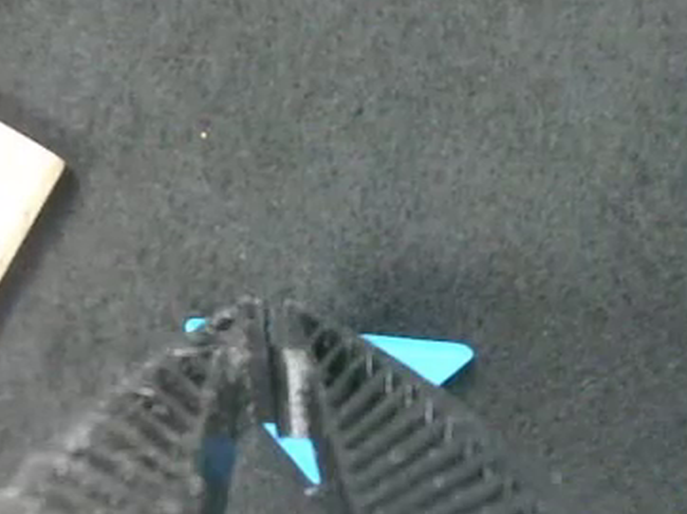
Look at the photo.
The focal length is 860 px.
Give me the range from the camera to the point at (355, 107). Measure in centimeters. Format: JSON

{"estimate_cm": 15.0}

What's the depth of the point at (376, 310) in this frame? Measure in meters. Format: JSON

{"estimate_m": 0.152}

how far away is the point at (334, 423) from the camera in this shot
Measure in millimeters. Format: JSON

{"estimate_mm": 104}

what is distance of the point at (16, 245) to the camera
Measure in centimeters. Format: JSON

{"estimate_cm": 14.6}

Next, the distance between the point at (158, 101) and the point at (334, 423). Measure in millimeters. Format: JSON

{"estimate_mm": 70}

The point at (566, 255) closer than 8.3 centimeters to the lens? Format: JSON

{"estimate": false}

